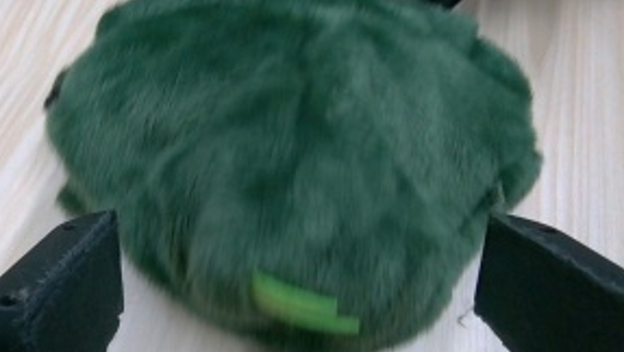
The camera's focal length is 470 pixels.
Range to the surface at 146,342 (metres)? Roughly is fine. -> About 0.15 meters.
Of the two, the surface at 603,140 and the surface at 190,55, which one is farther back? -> The surface at 603,140.
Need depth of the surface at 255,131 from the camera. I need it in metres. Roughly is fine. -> About 0.15 meters.
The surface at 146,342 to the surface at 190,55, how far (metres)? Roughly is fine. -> About 0.10 meters.
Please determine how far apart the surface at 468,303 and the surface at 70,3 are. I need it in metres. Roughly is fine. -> About 0.23 meters.
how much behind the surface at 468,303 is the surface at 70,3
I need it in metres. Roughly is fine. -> About 0.05 meters.
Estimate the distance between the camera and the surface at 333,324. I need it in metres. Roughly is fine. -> About 0.14 meters.
